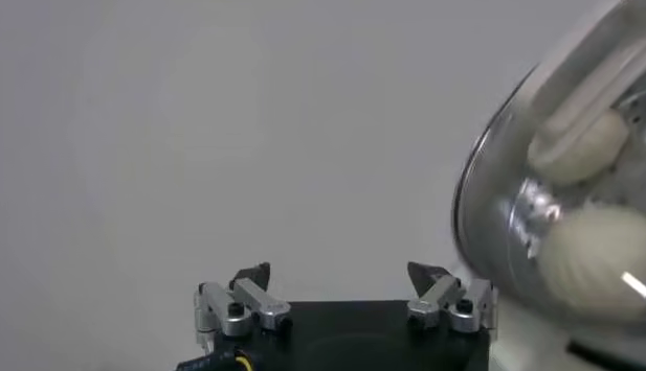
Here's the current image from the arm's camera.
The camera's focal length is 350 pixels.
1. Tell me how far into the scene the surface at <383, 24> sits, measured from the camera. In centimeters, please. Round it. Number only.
48
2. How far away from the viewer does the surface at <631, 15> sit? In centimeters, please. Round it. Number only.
29
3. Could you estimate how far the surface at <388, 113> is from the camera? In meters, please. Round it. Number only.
0.49
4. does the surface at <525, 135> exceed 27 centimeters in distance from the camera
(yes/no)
yes
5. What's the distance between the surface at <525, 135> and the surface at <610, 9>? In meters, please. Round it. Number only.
0.12
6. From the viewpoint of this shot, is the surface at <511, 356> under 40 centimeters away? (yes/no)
yes
